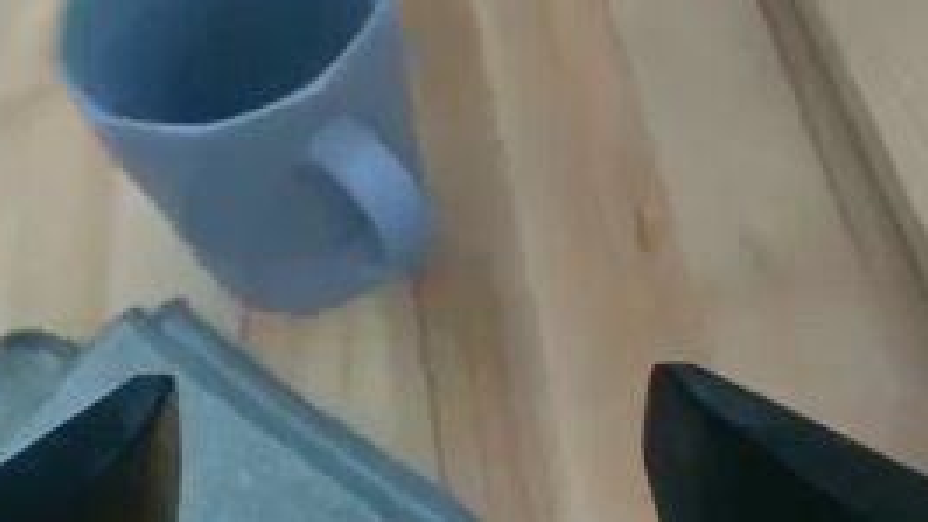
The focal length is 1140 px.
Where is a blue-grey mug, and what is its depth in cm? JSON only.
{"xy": [232, 64], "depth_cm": 34.3}
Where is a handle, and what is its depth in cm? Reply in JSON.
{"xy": [348, 152], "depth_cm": 26.4}
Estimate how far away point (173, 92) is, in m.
0.333
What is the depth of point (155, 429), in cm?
9.5
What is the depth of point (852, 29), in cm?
29.8
